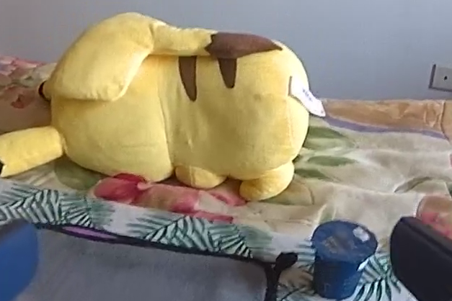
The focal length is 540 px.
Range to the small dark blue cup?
about 49 centimetres
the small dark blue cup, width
about 5 centimetres
